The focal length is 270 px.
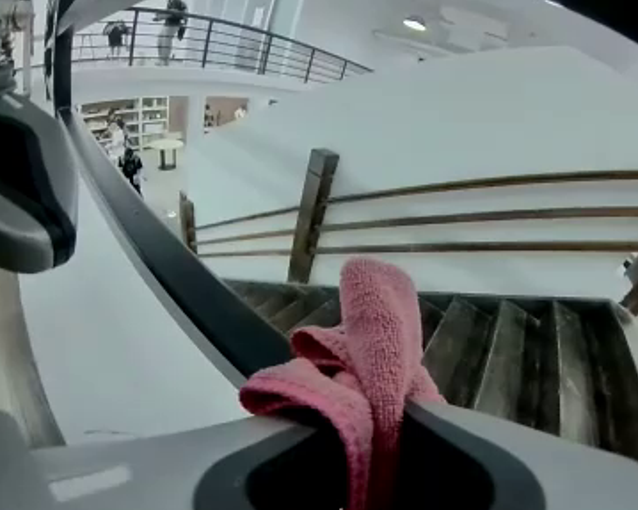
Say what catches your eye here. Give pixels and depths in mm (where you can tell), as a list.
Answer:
- long black metal handrail (178, 270)
- fuzzy pink cloth (372, 343): 93 mm

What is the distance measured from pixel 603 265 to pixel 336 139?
62.57 inches

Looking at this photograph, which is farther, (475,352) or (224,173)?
(224,173)

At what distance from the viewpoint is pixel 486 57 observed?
90.1cm

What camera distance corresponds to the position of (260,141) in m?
2.07

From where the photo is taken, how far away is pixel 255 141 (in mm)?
2110

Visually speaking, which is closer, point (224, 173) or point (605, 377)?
point (605, 377)

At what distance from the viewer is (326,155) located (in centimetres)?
160.3

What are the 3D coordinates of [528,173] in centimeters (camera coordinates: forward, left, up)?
(91.7, -89.6, 38.2)

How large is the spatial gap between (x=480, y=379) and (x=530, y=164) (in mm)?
935

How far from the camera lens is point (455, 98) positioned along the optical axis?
3.463 ft

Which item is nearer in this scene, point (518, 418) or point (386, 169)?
point (518, 418)

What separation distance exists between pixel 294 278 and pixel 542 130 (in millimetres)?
1915

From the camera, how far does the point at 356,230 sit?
166.4cm

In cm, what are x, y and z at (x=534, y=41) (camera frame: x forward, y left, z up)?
(316.1, -365.6, 410.3)

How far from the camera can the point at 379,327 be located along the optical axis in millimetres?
94

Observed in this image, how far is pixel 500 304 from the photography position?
1.03m

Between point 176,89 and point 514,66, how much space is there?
14.844 feet
